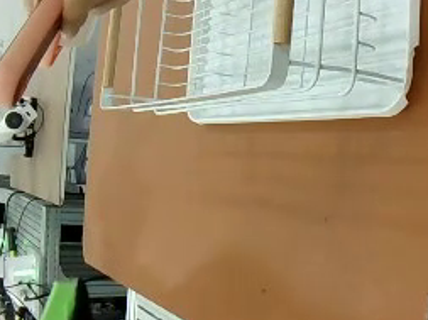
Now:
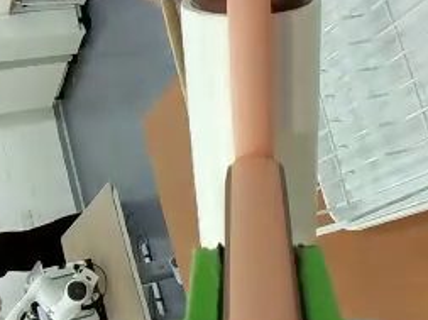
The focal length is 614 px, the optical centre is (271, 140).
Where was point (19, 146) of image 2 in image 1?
out of view
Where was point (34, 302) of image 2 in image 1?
out of view
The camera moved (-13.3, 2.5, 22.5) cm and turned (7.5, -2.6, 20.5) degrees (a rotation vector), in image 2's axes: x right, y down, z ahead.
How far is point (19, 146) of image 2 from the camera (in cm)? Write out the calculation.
Match in image 1: out of view, so can't triangulate
Estimated depth ≈ 508.5 cm
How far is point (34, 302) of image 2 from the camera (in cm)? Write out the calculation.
Match in image 1: out of view, so can't triangulate
Estimated depth ≈ 196.9 cm
